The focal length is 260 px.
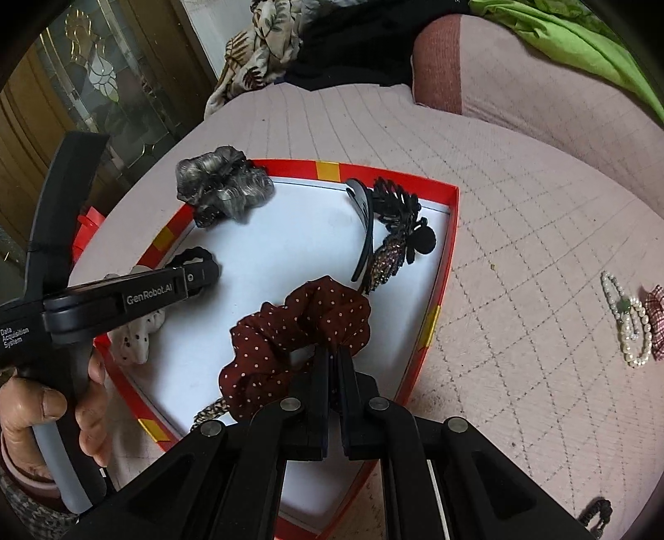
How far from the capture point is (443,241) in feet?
0.596

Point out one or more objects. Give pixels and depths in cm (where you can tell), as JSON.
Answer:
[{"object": "dark red dotted scrunchie", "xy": [299, 332], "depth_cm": 12.9}, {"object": "grey sheer scrunchie", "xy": [226, 185], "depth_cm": 22.2}, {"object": "dark hair tie", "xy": [599, 510]}, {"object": "small red checked bow", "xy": [656, 320]}, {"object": "black hair clip", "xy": [390, 233]}, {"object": "red-rimmed tray", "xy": [401, 325], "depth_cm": 15.6}]

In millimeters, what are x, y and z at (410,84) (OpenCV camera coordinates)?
(176, -431, 396)

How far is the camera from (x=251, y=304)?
7.30 inches

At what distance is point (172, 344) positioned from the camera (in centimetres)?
18.1

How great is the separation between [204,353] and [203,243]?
120 millimetres

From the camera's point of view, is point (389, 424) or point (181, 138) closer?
point (389, 424)

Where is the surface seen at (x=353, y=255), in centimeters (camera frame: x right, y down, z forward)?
(1.9, -2.3, 19.1)

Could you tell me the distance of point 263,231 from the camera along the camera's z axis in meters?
0.225

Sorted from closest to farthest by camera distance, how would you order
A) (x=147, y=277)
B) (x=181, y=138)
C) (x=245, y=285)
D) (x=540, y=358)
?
(x=147, y=277) → (x=540, y=358) → (x=245, y=285) → (x=181, y=138)

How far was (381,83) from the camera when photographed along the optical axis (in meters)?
0.394

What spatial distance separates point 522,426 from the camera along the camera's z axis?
4.22 inches

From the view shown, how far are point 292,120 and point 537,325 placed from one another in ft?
1.452

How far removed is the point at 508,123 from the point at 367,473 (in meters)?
0.510

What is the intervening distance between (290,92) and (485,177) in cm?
46.7

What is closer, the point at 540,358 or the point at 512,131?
the point at 540,358

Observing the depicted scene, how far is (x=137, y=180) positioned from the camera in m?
0.706

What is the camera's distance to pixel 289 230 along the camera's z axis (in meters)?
0.220
